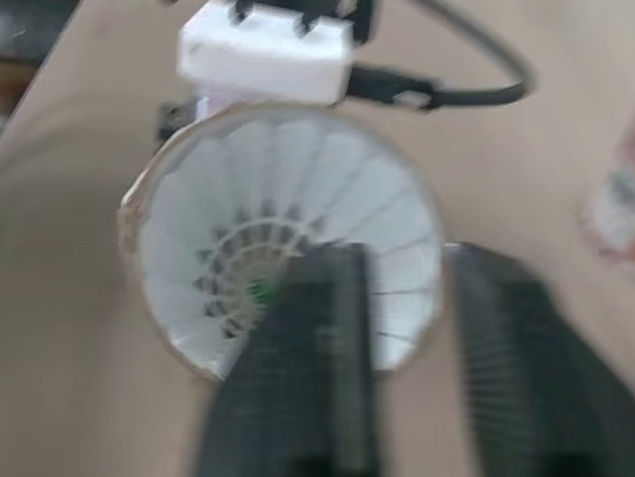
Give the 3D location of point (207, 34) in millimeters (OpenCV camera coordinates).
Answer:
(-30, -57, 170)

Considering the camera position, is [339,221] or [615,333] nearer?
[339,221]

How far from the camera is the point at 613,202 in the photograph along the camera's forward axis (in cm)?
30.1

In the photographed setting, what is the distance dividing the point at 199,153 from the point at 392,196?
2.19 inches

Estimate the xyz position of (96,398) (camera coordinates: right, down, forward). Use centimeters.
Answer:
(-8.0, 5.8, 23.2)

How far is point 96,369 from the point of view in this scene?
24.1cm

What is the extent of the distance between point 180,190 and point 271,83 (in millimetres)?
39

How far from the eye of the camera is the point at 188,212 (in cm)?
17.9

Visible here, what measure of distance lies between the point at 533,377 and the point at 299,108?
12.5cm

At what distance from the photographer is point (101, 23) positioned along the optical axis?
1.367 ft

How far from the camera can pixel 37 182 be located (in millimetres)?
309

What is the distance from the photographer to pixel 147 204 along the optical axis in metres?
0.174

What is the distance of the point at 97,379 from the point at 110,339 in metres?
0.018

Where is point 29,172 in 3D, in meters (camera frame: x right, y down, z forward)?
(-0.143, -0.033, 0.314)

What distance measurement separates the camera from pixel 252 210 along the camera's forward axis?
18.5 centimetres

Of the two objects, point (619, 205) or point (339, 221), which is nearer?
point (339, 221)

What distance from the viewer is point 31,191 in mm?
305

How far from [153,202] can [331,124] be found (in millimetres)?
54

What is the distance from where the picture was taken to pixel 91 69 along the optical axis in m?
0.379

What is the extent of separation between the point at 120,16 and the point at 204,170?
0.298m
